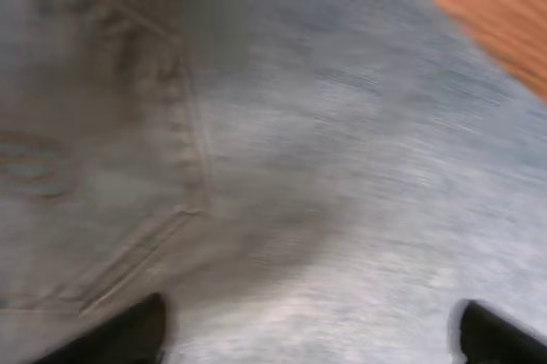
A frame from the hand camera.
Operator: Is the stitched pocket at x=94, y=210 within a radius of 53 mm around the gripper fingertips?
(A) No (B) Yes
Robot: (A) No
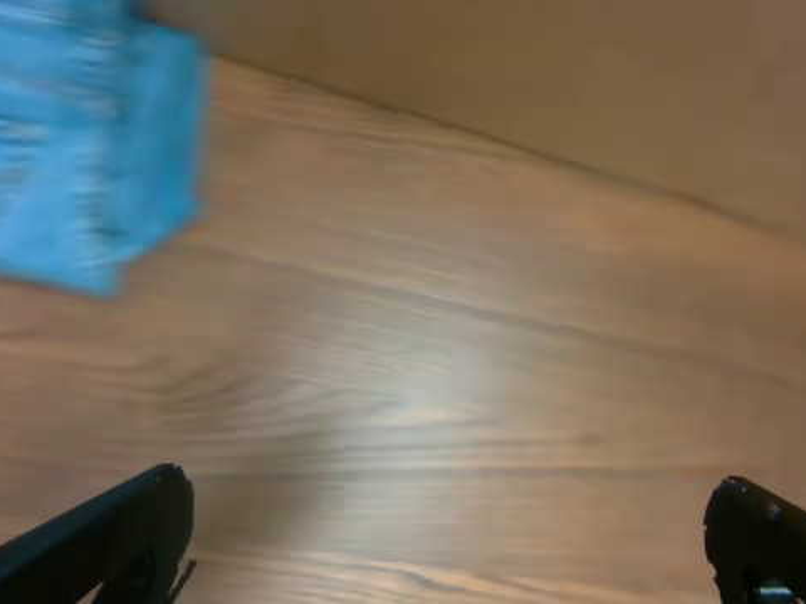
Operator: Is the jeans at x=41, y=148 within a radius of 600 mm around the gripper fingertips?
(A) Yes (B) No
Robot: (A) Yes
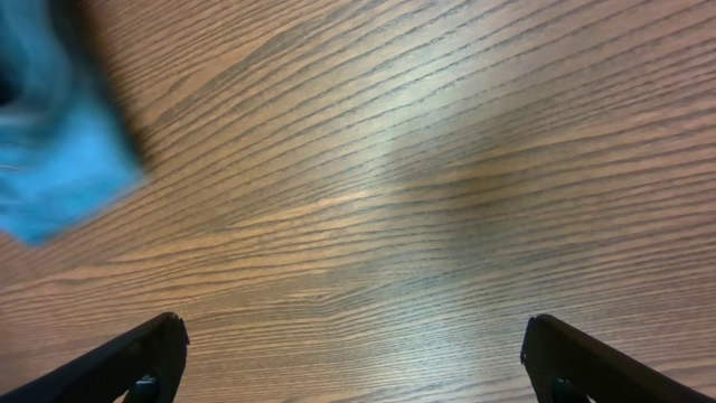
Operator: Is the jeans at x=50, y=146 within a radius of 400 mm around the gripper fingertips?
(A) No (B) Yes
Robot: (B) Yes
